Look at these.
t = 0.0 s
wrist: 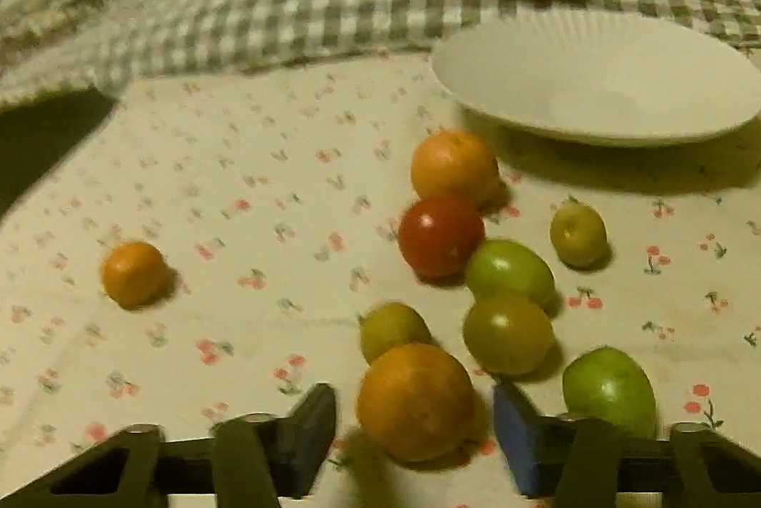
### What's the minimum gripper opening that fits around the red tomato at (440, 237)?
Around 0.034 metres, I'd say.

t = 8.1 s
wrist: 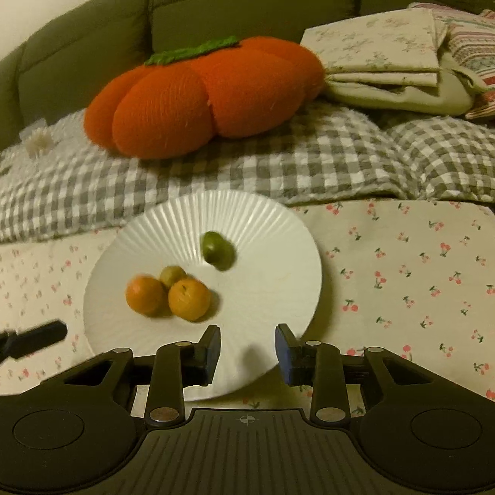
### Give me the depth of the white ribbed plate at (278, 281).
Approximately 0.237 metres.

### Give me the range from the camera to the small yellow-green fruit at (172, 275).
Close to 0.255 metres.

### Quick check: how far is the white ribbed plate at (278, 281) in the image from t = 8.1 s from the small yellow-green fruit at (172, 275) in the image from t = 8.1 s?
Looks like 0.097 metres.

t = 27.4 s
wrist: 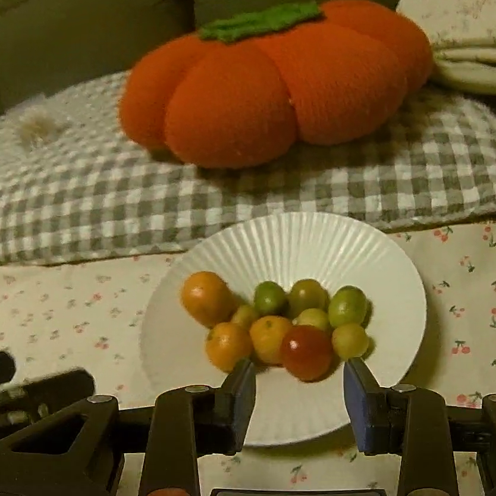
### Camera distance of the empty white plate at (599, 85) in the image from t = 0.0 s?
0.352 metres.

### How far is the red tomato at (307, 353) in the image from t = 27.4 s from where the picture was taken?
The camera is 0.289 metres from the red tomato at (307, 353) in the image from t = 27.4 s.

